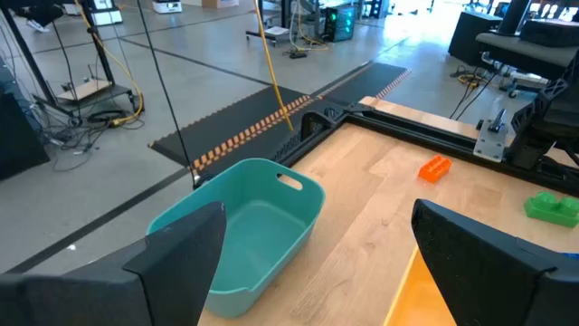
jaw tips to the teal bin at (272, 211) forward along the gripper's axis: 31 cm
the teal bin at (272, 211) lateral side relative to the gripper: left
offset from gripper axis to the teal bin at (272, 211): left 4 cm / down 17 cm
